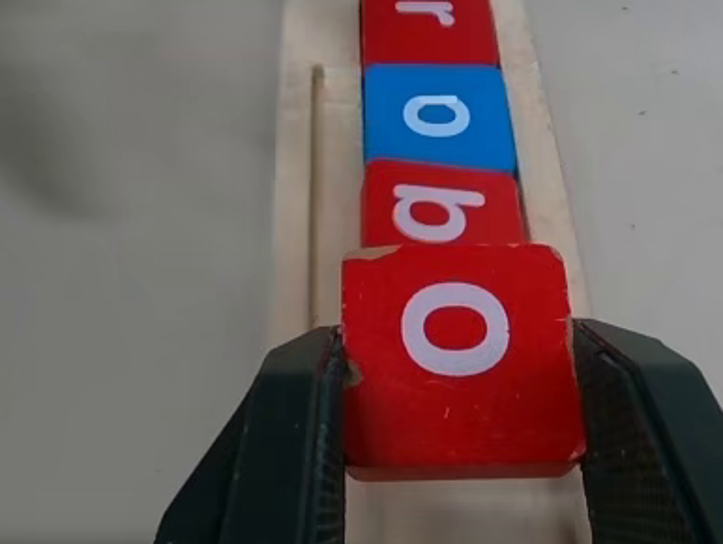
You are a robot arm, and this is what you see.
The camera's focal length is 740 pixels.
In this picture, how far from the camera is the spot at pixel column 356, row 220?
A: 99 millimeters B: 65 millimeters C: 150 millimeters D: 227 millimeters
C
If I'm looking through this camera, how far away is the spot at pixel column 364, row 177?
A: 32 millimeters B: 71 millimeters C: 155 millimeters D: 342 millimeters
C
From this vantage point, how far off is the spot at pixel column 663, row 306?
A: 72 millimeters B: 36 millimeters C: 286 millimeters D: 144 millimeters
D
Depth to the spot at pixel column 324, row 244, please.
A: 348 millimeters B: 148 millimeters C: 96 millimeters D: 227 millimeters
B
